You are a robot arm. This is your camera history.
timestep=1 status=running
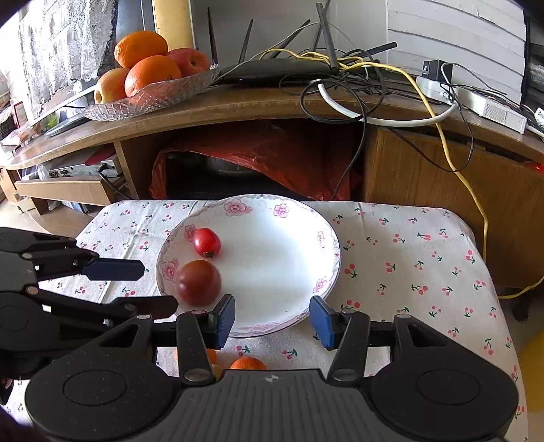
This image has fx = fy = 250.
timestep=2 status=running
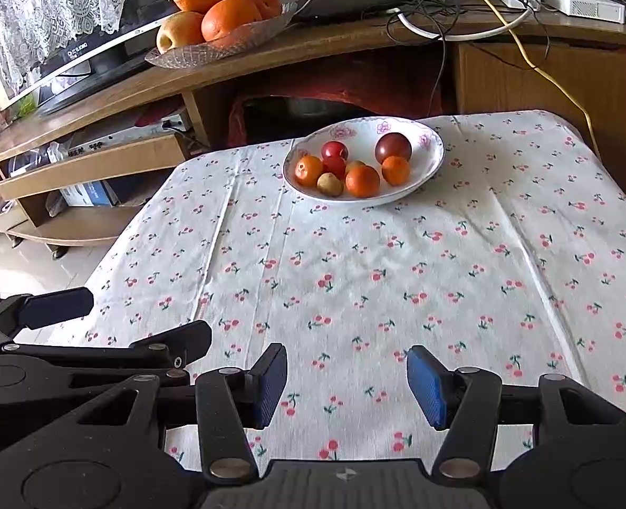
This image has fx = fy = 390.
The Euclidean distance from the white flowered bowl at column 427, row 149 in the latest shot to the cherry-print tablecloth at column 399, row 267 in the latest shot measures 16.9 centimetres.
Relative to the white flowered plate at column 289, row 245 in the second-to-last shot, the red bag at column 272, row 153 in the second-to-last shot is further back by 9.5 centimetres.
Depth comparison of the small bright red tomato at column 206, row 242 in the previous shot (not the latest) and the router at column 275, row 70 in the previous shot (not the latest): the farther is the router.
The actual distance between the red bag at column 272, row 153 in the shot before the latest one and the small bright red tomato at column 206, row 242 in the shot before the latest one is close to 19.2 centimetres.
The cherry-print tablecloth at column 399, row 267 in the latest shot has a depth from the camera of 33.3 centimetres.
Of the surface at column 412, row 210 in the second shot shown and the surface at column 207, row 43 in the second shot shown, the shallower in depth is the surface at column 412, row 210 in the second shot shown.
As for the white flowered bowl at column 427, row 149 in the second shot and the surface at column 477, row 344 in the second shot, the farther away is the white flowered bowl at column 427, row 149 in the second shot.
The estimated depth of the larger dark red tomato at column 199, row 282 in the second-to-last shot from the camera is 20.5 centimetres.
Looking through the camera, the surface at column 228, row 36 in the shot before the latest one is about 47.9 centimetres away.
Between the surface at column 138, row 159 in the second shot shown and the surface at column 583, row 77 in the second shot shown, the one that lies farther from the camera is the surface at column 138, row 159 in the second shot shown.
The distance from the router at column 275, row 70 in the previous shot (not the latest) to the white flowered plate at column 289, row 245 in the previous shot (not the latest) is 28.8 centimetres.
